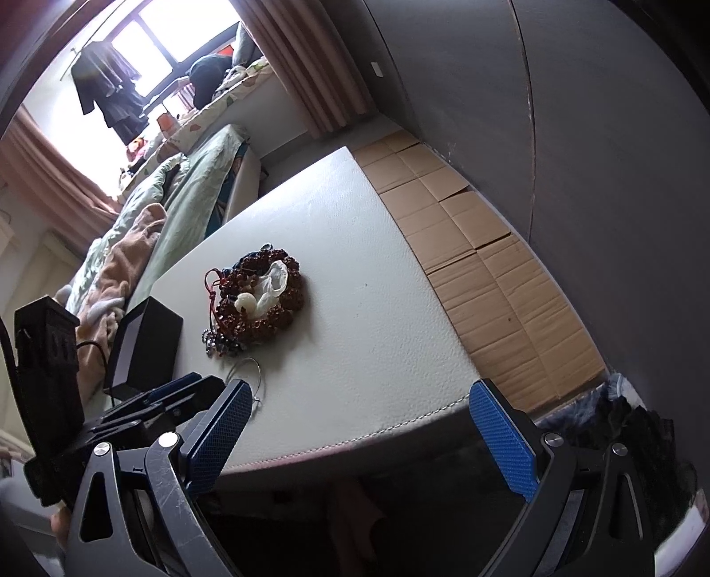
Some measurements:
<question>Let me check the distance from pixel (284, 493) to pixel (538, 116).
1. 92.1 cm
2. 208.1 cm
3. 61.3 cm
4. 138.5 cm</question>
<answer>1</answer>
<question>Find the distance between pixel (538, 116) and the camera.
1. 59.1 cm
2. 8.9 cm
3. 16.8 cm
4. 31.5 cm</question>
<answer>4</answer>
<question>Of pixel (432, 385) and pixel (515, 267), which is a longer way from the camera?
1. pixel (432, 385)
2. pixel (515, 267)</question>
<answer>2</answer>
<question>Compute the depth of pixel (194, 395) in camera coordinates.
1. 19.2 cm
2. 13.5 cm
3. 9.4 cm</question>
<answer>2</answer>
